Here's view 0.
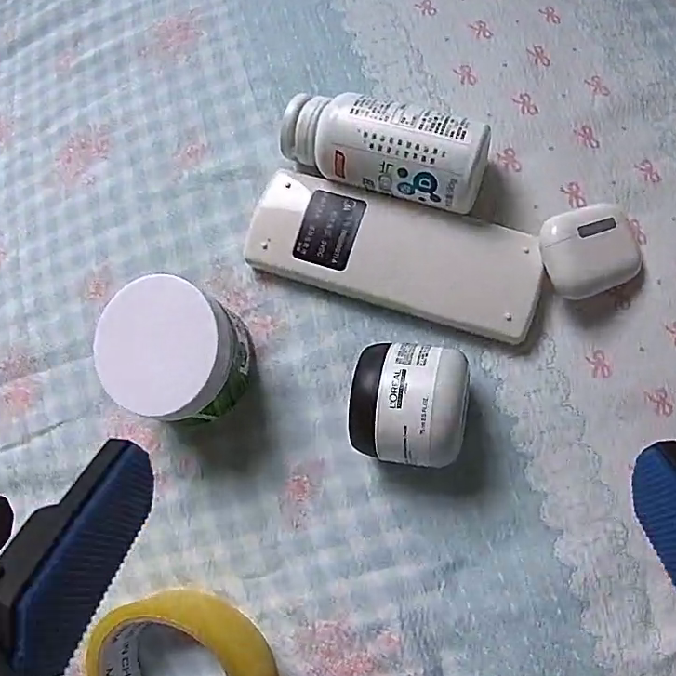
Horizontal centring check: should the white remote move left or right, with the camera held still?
left

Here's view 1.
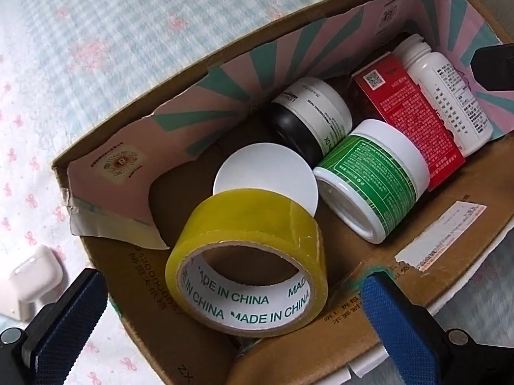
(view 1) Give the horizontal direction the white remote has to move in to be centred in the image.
right

